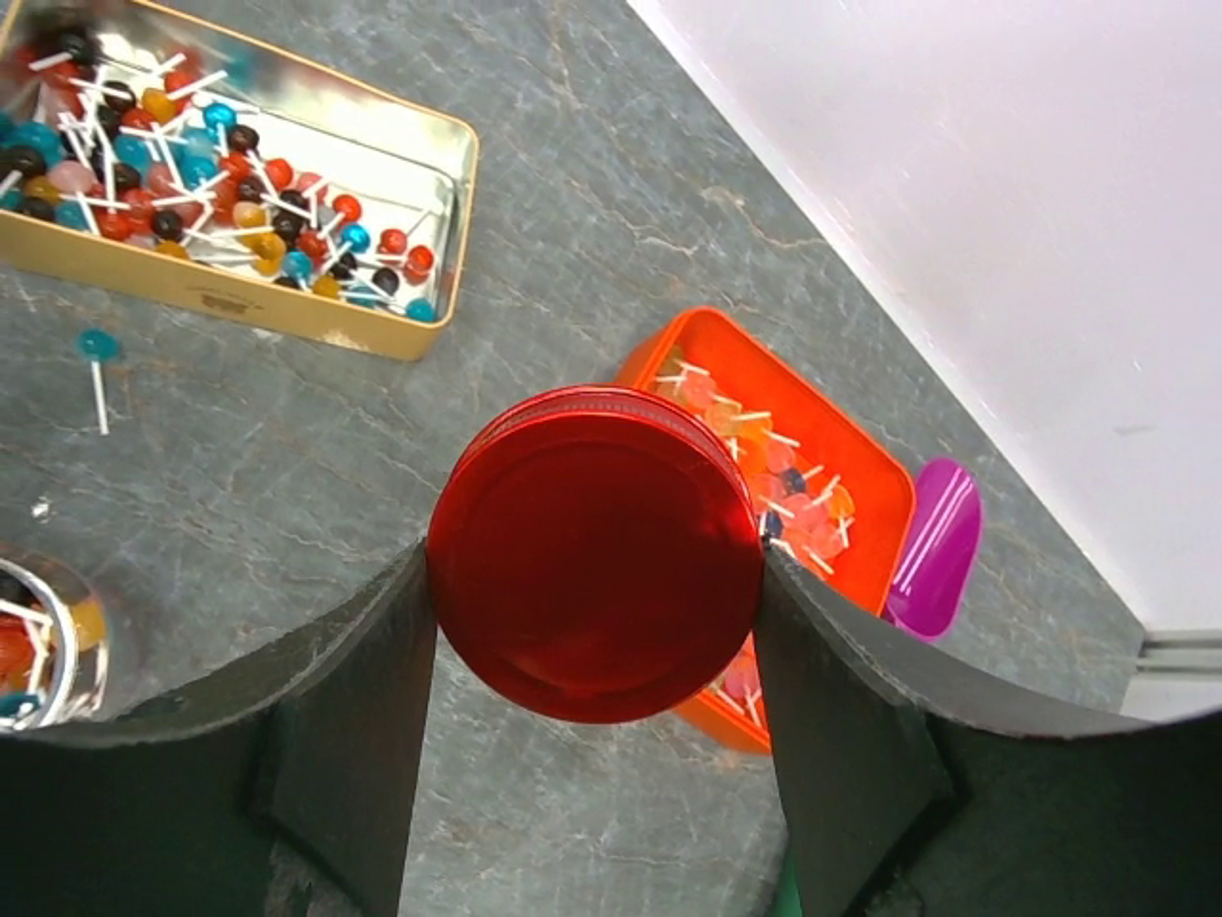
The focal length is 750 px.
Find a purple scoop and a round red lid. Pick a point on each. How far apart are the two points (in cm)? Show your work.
Purple scoop: pixel (948, 520), depth ≈ 47.0 cm
Round red lid: pixel (596, 554), depth ≈ 13.0 cm
Gap in the image plane ≈ 21.8 cm
Depth gap = 47.0 - 13.0 = 34.0 cm
Straight-line distance = √(gap in the image plane² + depth gap²) = √(21.8² + 34.0²) = 40.4 cm
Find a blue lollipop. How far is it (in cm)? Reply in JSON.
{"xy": [100, 348], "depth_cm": 31.7}
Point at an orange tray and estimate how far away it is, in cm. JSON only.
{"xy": [711, 339], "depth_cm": 43.0}
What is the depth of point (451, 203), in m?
0.407
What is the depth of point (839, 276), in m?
0.543
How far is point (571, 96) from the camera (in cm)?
47.2
